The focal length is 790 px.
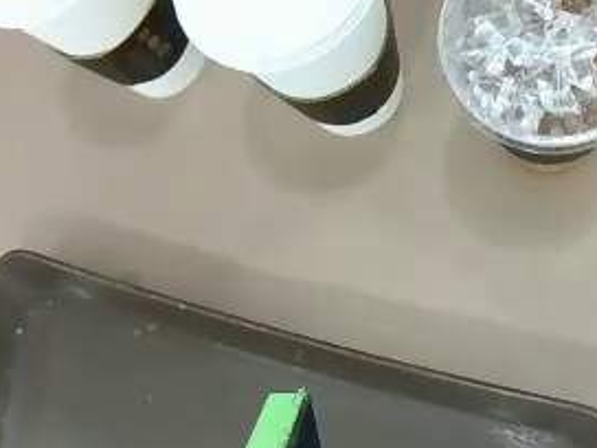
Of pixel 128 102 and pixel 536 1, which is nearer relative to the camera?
pixel 536 1

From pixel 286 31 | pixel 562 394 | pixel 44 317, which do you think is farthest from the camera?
pixel 44 317

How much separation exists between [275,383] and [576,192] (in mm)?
202

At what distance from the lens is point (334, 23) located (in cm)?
30.2

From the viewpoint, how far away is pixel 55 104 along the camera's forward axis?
20.62 inches

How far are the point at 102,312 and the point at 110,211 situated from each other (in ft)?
0.21

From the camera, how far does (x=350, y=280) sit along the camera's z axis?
0.45 meters

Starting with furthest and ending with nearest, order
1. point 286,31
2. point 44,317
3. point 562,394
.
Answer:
1. point 44,317
2. point 562,394
3. point 286,31

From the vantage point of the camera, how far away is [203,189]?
483 mm

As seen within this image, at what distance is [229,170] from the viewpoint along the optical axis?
480 mm

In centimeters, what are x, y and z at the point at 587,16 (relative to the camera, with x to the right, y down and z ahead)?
(11.7, -8.5, 30.1)

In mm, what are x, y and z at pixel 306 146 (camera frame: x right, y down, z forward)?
(4, -46, 469)

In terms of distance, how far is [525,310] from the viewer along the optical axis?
16.52 inches

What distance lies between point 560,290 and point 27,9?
1.013 ft

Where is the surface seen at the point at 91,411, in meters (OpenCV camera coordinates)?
(-0.132, 0.116, 0.477)

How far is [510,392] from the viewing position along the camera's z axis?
1.242 ft

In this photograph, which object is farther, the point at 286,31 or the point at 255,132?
the point at 255,132

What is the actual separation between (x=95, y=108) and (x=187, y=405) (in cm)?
20.1

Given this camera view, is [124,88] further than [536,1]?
Yes

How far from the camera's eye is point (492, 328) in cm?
42.3

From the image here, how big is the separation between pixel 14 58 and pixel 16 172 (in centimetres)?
8.5

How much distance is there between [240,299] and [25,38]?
0.25m

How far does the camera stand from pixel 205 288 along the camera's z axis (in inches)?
18.61
